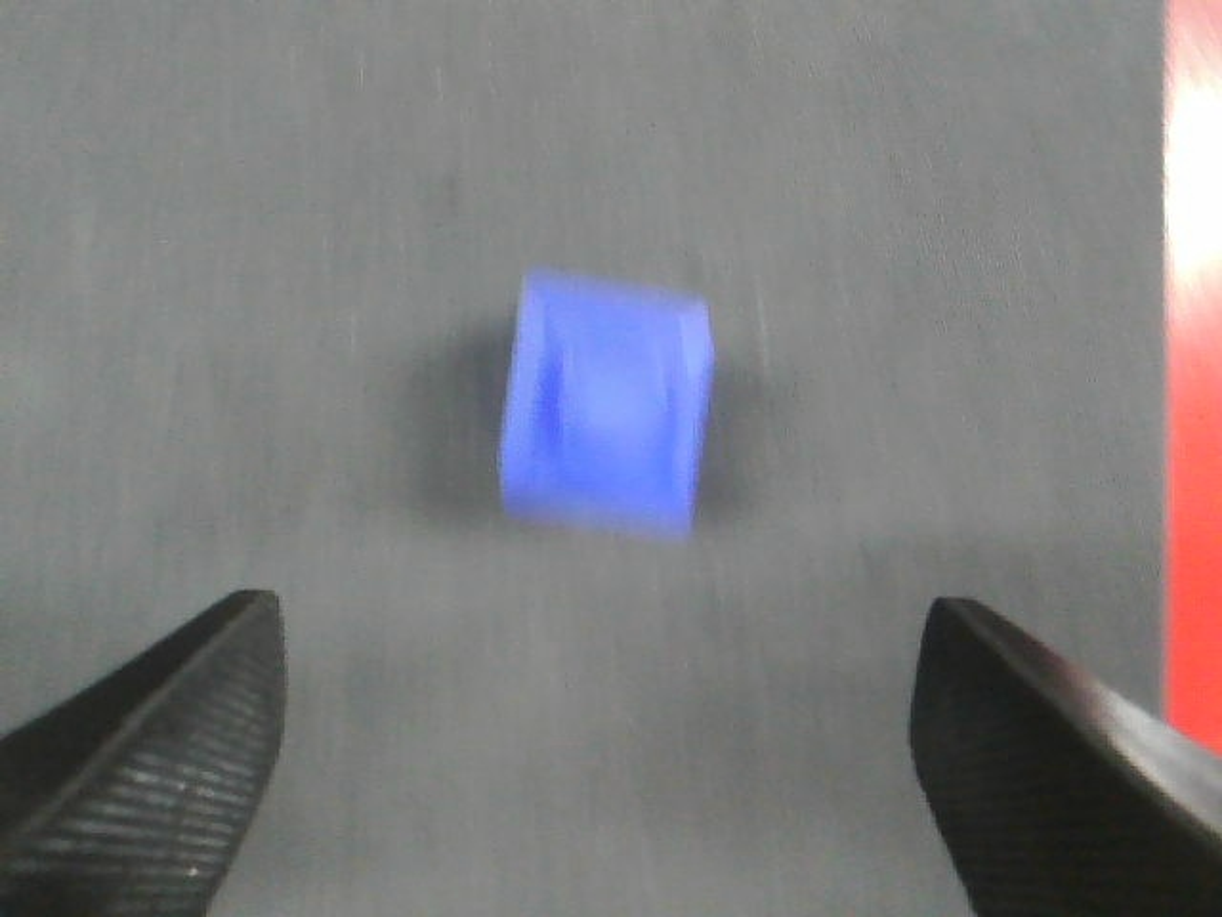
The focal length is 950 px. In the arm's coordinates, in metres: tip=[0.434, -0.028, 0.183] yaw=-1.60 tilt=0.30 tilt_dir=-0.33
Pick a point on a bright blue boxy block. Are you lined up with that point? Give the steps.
Bright blue boxy block: pixel (613, 358)
Spot straight below the gripper: (561, 516)
Offset right in the image ~ 0.011 m
Offset up in the image ~ 0.038 m
Image right, in the arm's axes = (cos(yaw), sin(yaw)) = (cos(-1.60), sin(-1.60)) = (-0.029, -1.000)
Image up, in the arm's axes = (-sin(yaw), cos(yaw)) = (1.000, -0.029)
Move = offset right * image right + offset up * image up = 0.011 * (-0.029, -1.000) + 0.038 * (1.000, -0.029) = (0.038, -0.012) m
Target = tip + move = (0.434, -0.028) + (0.038, -0.012) = (0.472, -0.040) m
Length of the move = sqrt(0.038**2 + (-0.012)**2) = 0.040 m
Lined up (within 0.02 m)? 0.040 >= 0.02, so no
